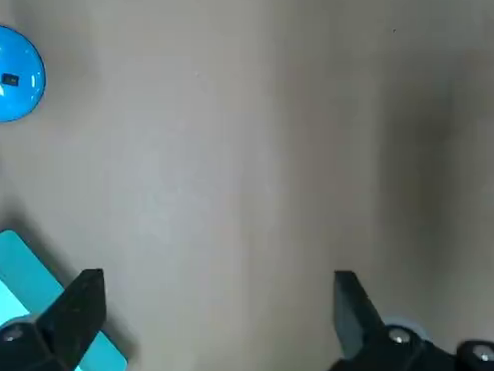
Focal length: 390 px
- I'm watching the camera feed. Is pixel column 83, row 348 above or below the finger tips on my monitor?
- below
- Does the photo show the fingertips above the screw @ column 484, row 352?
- yes
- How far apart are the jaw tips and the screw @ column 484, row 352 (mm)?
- roughly 93 millimeters
